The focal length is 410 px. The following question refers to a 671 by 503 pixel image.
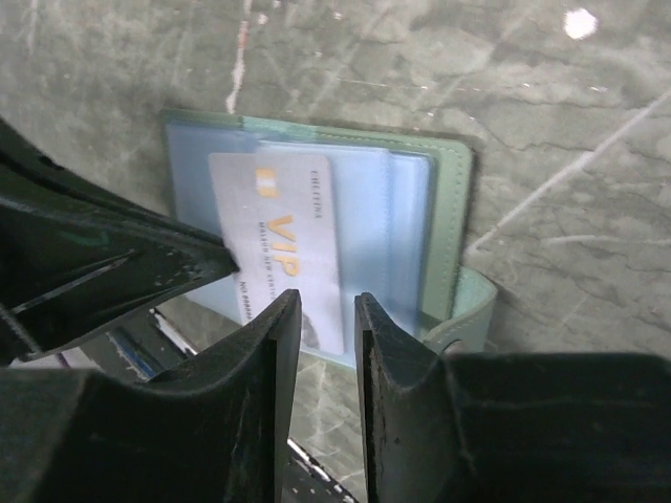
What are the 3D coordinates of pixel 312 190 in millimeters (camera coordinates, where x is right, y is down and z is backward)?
(-11, -22, -153)

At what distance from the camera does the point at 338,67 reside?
0.147 metres

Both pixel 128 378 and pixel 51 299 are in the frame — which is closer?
pixel 51 299

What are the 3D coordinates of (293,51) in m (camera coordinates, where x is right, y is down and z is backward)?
(-0.019, -0.075, -0.155)

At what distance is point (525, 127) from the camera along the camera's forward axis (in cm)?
11.7

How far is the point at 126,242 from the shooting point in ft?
0.527

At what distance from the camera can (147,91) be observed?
21.5 centimetres

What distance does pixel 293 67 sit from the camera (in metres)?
0.158

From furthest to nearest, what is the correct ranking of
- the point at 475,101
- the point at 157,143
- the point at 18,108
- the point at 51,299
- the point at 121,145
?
the point at 18,108 → the point at 121,145 → the point at 157,143 → the point at 51,299 → the point at 475,101

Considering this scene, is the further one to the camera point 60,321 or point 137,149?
point 137,149

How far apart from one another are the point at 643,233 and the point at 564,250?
2.0cm

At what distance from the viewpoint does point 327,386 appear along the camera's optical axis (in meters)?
0.200

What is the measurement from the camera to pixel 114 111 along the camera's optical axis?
23.9 centimetres

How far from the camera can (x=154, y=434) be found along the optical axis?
0.046 m

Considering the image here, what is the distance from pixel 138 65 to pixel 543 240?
211 millimetres

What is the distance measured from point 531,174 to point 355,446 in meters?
0.151

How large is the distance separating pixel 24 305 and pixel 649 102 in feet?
0.680
